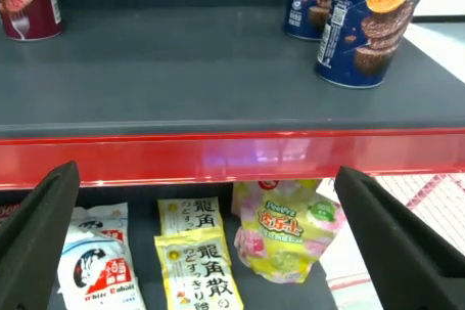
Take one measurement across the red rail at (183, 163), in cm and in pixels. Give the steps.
Physical size: about 3.6 cm
Edges: (183, 135), (184, 181)
Size in the image = sqrt((184 - 183)^2 + (181 - 135)^2) = 46 px
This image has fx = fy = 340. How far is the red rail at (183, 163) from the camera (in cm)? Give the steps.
Depth = focal length * physical size / size in the image = 340 * 3.6 / 46 = 26.6 cm
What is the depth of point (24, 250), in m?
0.09
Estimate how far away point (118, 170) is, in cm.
25.9
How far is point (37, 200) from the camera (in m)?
0.11
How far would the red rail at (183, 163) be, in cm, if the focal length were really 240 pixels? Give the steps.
Depth = focal length * physical size / size in the image = 240 * 3.6 / 46 = 18.8 cm
